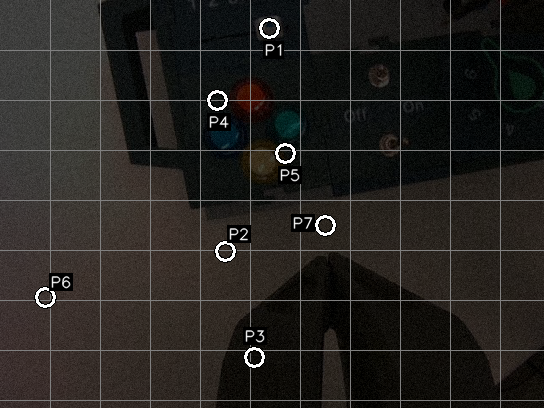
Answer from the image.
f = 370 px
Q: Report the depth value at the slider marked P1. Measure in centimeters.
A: The depth is 26.1 centimetres.
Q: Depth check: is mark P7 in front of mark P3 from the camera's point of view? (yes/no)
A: no
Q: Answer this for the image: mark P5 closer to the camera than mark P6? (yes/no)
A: yes
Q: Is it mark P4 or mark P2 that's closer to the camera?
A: Mark P4 is closest.
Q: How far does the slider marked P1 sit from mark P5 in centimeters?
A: roughly 8.9 centimetres
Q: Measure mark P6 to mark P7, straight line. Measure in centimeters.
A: Approximately 28.4 centimetres.
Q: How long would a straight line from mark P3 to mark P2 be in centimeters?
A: Close to 30.8 centimetres.
